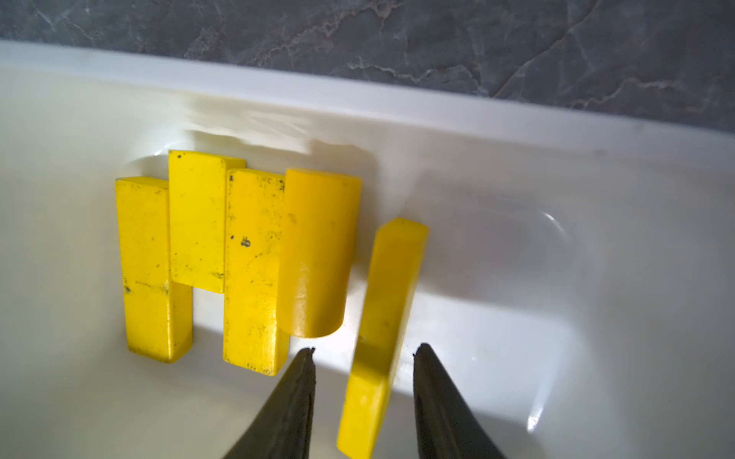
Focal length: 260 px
If you widened the canvas to add room next to the yellow bar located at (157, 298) on the side away from the yellow cylinder located at (322, 195), which edge would you extend, left or right?
[A] right [B] left
[B]
From the camera's view, would pushing the yellow cylinder located at (322, 195) on its left side make it slide toward the yellow bar?
[A] no [B] yes
[A]
